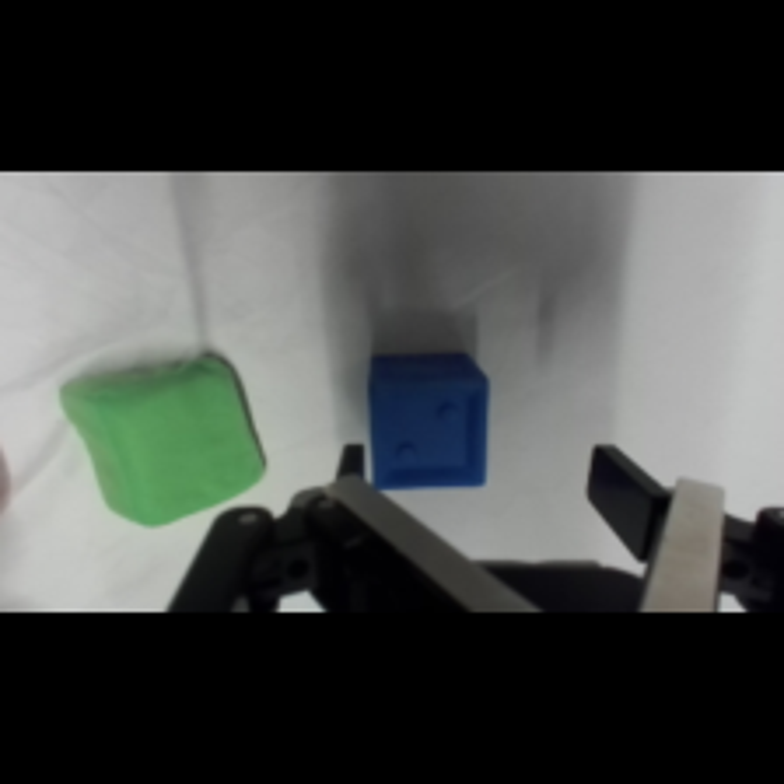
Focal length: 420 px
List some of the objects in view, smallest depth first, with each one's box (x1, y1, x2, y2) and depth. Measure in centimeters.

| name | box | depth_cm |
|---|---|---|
| blue cube | [371, 354, 490, 490] | 18.5 |
| green block | [60, 357, 266, 528] | 20.8 |

